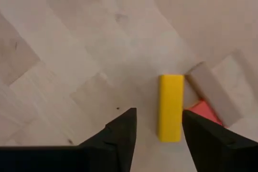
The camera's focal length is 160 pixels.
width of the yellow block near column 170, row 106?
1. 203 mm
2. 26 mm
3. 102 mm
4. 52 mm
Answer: 2
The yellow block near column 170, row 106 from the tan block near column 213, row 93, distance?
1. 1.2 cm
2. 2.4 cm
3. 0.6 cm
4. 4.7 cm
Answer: 4
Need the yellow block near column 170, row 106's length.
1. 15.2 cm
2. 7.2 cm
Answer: 2
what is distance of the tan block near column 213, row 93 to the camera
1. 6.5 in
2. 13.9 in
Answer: 1
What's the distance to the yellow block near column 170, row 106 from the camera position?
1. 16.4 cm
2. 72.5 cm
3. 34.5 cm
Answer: 1
